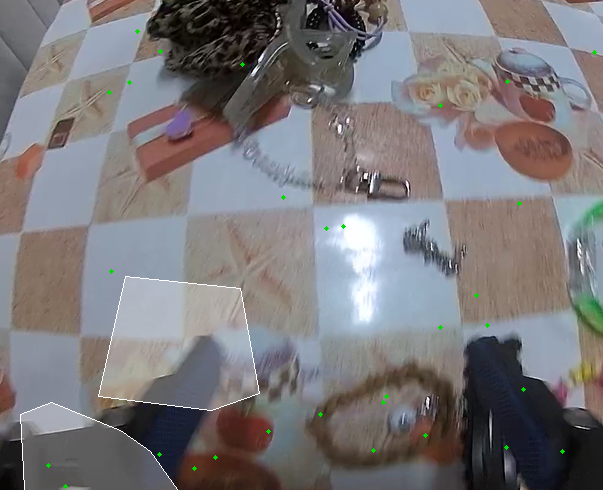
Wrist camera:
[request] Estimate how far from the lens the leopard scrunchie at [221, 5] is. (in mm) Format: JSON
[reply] {"value_mm": 182}
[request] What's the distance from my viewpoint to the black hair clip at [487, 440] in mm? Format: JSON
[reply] {"value_mm": 138}
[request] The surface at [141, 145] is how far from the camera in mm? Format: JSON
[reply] {"value_mm": 213}
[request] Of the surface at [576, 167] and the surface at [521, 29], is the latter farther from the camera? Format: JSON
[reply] {"value": true}
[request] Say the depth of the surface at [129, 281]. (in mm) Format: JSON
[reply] {"value_mm": 188}
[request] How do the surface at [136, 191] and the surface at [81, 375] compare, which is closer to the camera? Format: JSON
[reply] {"value": "surface at [81, 375]"}
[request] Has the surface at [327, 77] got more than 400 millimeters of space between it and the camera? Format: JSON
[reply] {"value": false}
